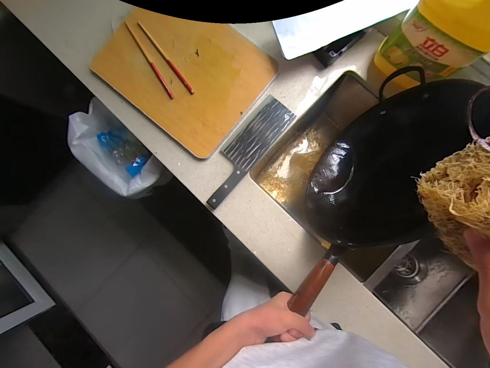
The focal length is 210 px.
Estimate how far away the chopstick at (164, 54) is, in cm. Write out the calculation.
Edge pixels: (137, 22), (194, 94)
Physical size ≈ 22.2 cm
Size in pixels = √((194 − 137)² + (94 − 22)²) = 92 px
Depth = focal length × physical size / size in pixels = 210 × 22.2 / 92 = 50.7 cm
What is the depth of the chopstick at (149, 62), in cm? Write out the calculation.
Edge pixels: (125, 21), (173, 99)
Physical size ≈ 22.5 cm
Size in pixels = √((173 − 125)² + (99 − 21)²) = 92 px
Depth = focal length × physical size / size in pixels = 210 × 22.5 / 92 = 51.4 cm
